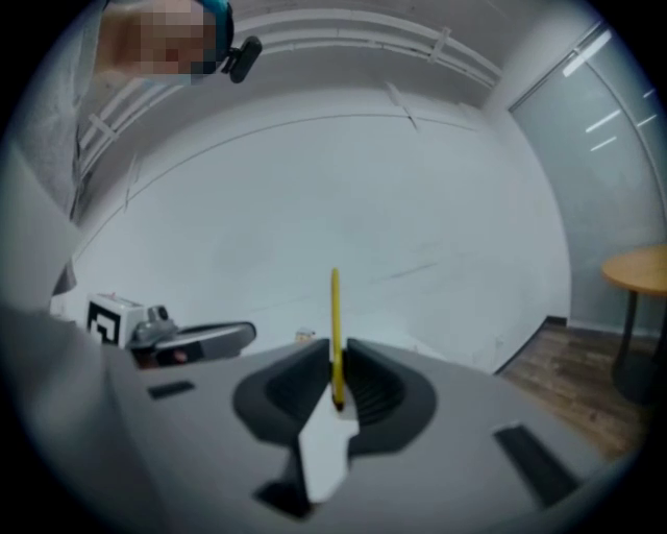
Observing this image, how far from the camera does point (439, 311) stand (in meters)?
0.757

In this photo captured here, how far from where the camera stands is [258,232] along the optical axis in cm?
73.1

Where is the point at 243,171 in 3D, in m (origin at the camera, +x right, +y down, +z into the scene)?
(-0.539, -0.525, 0.744)

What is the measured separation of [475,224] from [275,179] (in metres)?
1.247

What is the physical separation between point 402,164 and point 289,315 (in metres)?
1.058

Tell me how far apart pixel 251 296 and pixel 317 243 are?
1.374ft

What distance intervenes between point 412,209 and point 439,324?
662 millimetres

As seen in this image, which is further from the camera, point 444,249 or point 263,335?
point 444,249

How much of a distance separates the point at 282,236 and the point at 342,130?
759mm

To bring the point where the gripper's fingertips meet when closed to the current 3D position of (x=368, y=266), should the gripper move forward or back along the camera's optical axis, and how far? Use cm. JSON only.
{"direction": "forward", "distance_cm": 65.0}

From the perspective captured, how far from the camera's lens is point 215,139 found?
0.740 metres

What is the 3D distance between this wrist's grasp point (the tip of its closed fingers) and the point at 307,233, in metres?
0.689

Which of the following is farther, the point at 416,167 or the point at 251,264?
the point at 416,167

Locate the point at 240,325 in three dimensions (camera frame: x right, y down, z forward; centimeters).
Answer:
(-10.8, 7.0, 15.1)

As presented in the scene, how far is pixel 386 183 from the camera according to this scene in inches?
31.39

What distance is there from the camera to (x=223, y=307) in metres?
0.691

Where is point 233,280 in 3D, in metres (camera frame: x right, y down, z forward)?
(-0.522, 0.085, 0.705)

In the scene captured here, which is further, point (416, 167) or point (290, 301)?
point (416, 167)

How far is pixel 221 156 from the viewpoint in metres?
0.738

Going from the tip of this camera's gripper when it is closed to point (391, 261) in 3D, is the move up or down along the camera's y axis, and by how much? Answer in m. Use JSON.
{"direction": "up", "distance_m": 0.063}

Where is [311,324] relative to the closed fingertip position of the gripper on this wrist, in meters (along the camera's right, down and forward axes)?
(-0.120, 0.244, 0.613)

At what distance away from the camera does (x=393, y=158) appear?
815mm

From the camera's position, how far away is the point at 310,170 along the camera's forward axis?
30.49 inches

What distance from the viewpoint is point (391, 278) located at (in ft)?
2.484

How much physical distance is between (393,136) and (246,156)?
0.933 m
